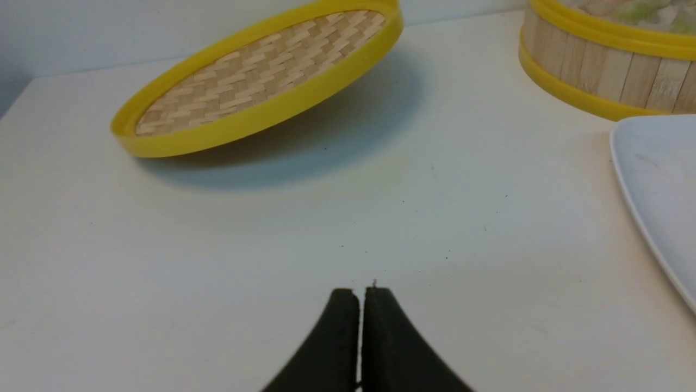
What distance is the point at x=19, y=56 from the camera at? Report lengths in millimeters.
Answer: approx. 534 mm
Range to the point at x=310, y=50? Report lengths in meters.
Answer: approx. 0.467 m
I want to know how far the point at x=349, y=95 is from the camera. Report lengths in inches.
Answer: approx. 18.1 in
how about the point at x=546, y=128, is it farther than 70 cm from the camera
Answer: no
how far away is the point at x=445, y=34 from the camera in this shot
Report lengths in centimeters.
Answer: approx. 53.3 cm
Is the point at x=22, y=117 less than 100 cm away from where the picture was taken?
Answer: yes
